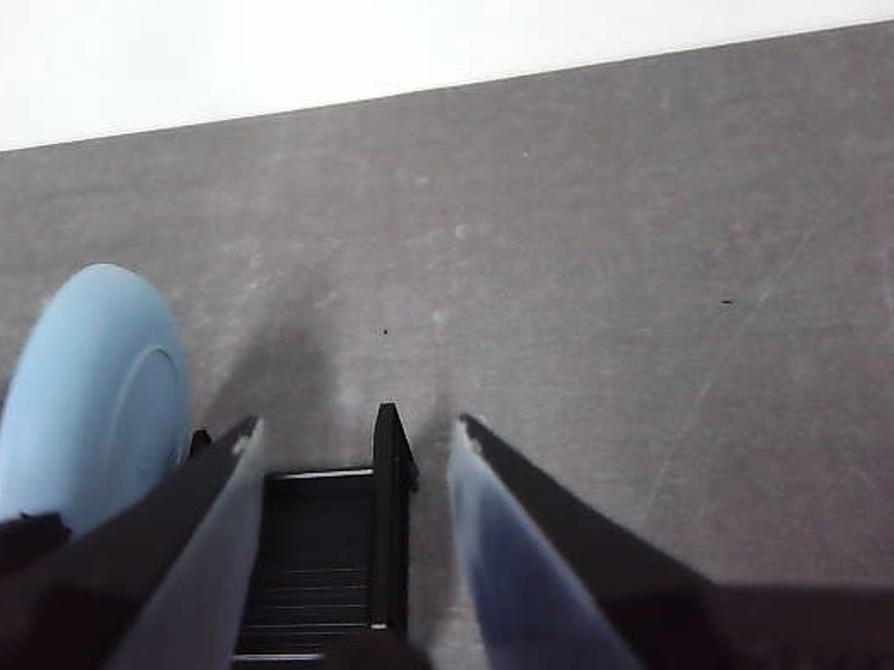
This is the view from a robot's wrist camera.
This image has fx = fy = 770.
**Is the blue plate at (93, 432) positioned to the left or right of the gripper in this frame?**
Left.

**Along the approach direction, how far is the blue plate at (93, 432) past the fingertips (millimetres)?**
Approx. 151 millimetres.

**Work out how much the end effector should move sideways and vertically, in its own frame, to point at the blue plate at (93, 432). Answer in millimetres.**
105 millimetres to the left, then 93 millimetres down.

